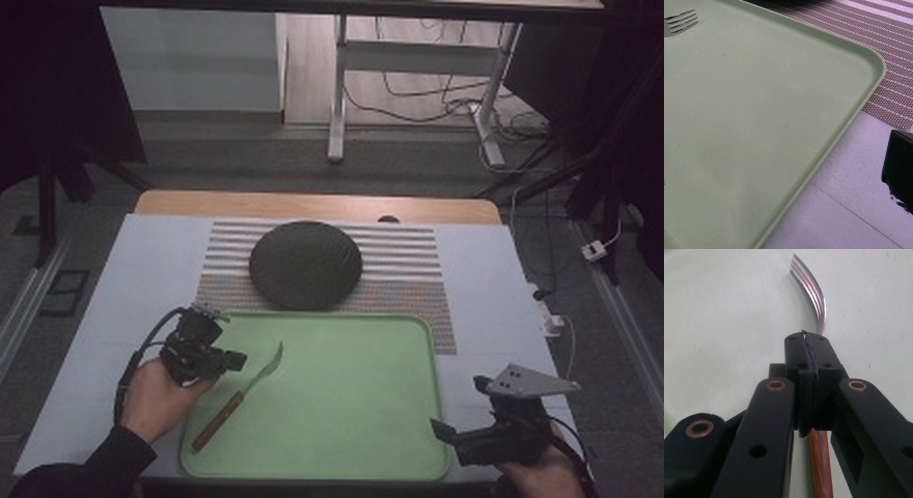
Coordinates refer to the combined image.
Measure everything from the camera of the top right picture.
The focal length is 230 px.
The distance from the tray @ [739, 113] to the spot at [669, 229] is 11.8 cm.
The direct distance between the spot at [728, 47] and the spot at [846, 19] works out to 15.6 cm.
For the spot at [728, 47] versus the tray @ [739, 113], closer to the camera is the tray @ [739, 113].
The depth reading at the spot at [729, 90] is 23.7 cm.
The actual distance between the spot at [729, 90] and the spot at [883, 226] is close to 18.2 cm.
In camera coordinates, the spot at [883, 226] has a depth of 17.6 cm.
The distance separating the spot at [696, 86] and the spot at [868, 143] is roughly 18.3 cm.
